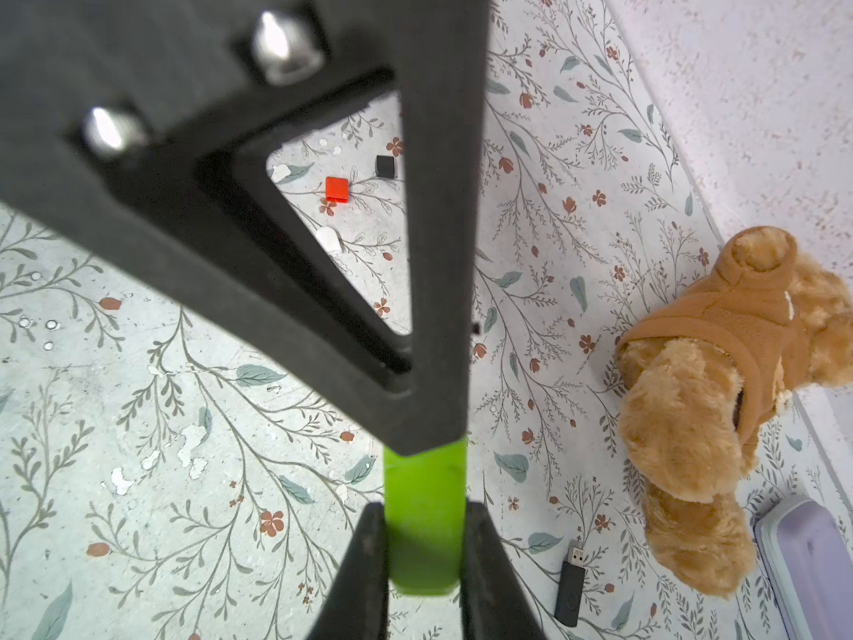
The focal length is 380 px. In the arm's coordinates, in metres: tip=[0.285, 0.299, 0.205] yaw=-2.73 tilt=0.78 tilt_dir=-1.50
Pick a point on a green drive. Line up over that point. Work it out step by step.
Green drive: at (424, 477)
Spot straight below the gripper: (427, 526)
Offset right in the picture ≈ -0.006 m
Offset up in the picture ≈ 0.012 m
Picture right, in the arm's axes = (cos(yaw), sin(yaw)) = (cos(-2.73), sin(-2.73)) = (-0.916, -0.400)
Picture up, in the arm's axes = (-sin(yaw), cos(yaw)) = (0.400, -0.916)
Move = offset right × picture right + offset up × picture up = -0.006 × (-0.916, -0.400) + 0.012 × (0.400, -0.916) = (0.010, -0.009) m
New position = tip + move = (0.285, 0.299) + (0.010, -0.009) = (0.295, 0.290) m
Length of the move = √(0.010² + (-0.009)²) = 0.013 m
Lined up before moving (within 0.02 m)? 0.013 < 0.02, so yes
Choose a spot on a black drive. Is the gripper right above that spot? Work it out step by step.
Black drive: at (568, 584)
Spot straight below the gripper: (427, 526)
Offset right in the picture ≈ 0.180 m
Offset up in the picture ≈ -0.090 m
Picture right, in the arm's axes = (cos(yaw), sin(yaw)) = (cos(-2.73), sin(-2.73)) = (-0.916, -0.400)
Picture up, in the arm's axes = (-sin(yaw), cos(yaw)) = (0.400, -0.916)
Move = offset right × picture right + offset up × picture up = 0.180 × (-0.916, -0.400) + (-0.090) × (0.400, -0.916) = (-0.201, 0.010) m
New position = tip + move = (0.285, 0.299) + (-0.201, 0.010) = (0.084, 0.309) m
Length of the move = √((-0.201)² + 0.010²) = 0.201 m
Lined up (within 0.02 m)? 0.201 ≥ 0.02, so no
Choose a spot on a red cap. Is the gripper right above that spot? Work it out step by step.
Red cap: at (338, 189)
Spot straight below the gripper: (427, 526)
Offset right in the picture ≈ -0.018 m
Offset up in the picture ≈ 0.184 m
Picture right, in the arm's axes = (cos(yaw), sin(yaw)) = (cos(-2.73), sin(-2.73)) = (-0.916, -0.400)
Picture up, in the arm's axes = (-sin(yaw), cos(yaw)) = (0.400, -0.916)
Move = offset right × picture right + offset up × picture up = -0.018 × (-0.916, -0.400) + 0.184 × (0.400, -0.916) = (0.090, -0.161) m
New position = tip + move = (0.285, 0.299) + (0.090, -0.161) = (0.375, 0.138) m
Length of the move = √(0.090² + (-0.161)²) = 0.184 m
Lined up (within 0.02 m)? 0.184 ≥ 0.02, so no
